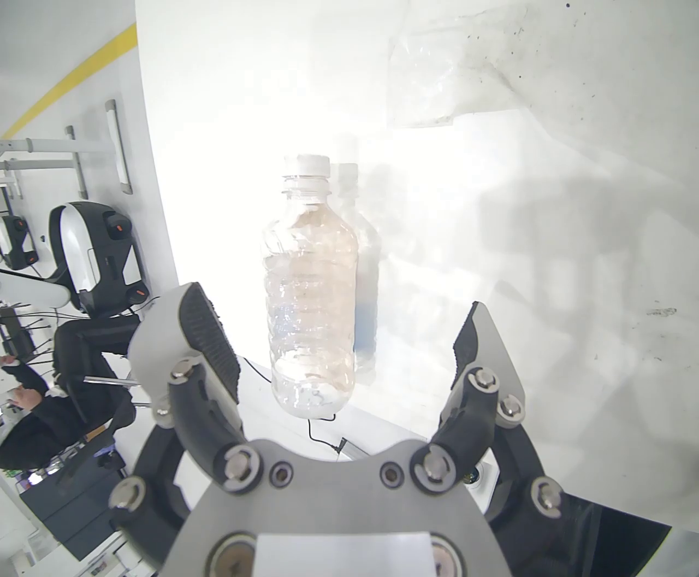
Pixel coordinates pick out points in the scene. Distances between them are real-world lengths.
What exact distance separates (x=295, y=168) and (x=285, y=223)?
0.033m

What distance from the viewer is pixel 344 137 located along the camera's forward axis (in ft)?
0.564

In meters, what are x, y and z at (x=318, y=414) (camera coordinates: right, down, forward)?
(-0.016, 0.091, 0.190)

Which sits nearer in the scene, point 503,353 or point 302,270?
point 503,353

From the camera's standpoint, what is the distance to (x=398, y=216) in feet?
0.563

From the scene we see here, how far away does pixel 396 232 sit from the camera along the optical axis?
0.176 metres

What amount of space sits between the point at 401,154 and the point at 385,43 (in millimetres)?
62

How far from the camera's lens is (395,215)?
0.172m

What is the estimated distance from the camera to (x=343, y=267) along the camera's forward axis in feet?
0.551

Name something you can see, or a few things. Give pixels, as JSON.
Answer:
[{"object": "clear plastic bag", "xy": [431, 76]}, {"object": "clear plastic bottle", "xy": [311, 284]}]

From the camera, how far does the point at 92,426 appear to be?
1191 mm

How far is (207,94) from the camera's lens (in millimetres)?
217

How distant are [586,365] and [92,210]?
6.681 ft

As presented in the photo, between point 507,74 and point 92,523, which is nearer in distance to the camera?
point 507,74

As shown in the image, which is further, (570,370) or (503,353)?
(570,370)

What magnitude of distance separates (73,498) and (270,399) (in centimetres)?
357.3

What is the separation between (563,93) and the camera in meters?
0.113

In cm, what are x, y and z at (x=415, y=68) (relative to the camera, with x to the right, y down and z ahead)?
(4.2, -12.4, 14.0)
